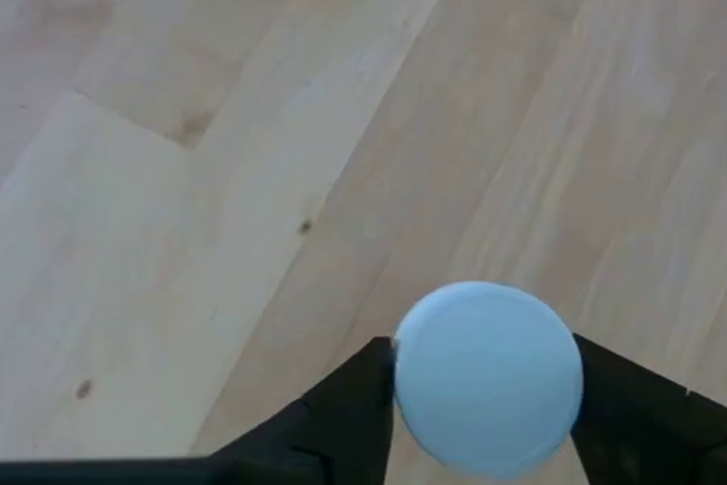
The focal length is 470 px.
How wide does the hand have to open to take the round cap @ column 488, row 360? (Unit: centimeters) 3.5cm.
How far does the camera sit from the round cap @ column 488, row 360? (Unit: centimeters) 8.9cm.
